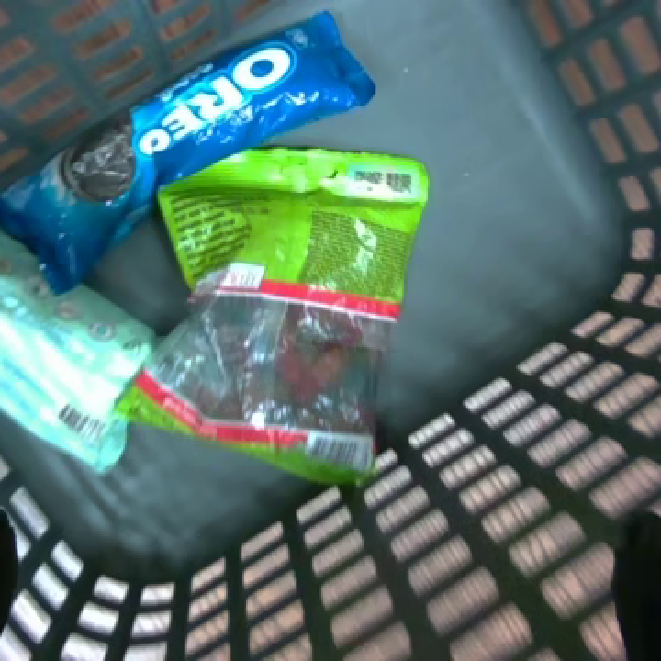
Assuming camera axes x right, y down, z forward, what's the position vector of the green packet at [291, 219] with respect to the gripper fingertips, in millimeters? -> (-7, -89, 198)
